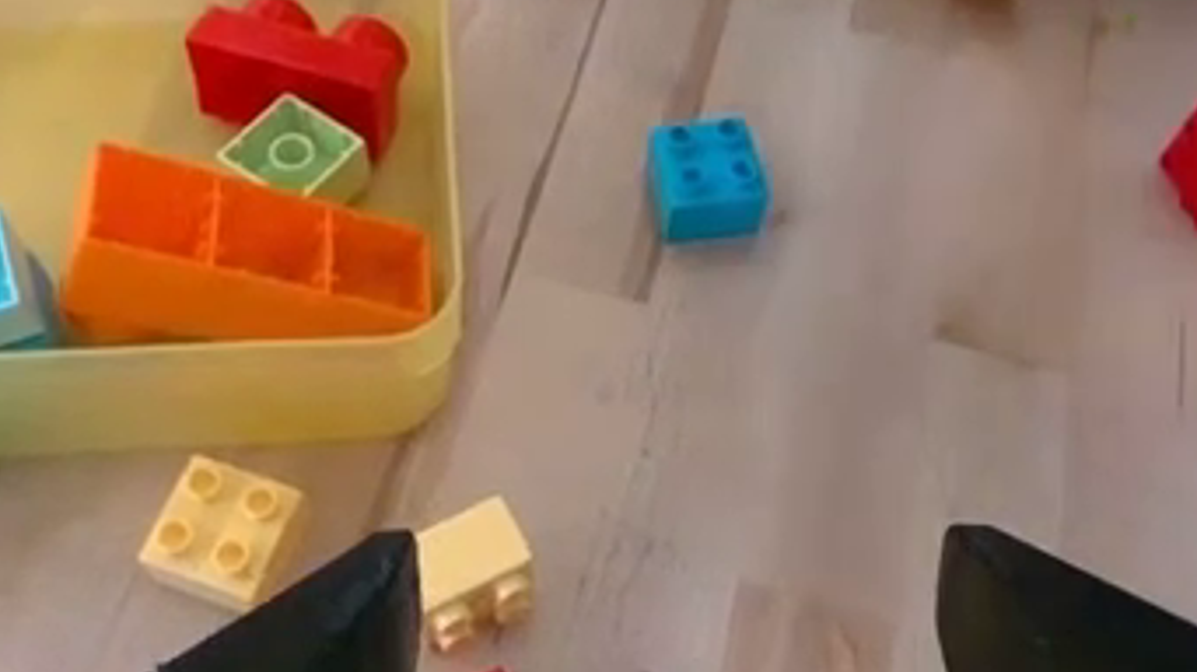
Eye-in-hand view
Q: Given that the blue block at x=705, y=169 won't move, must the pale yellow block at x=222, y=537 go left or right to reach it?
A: right
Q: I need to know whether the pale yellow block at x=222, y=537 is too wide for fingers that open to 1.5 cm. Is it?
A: yes
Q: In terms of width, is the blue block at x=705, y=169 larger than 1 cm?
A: yes
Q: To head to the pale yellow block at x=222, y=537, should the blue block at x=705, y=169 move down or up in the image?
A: down
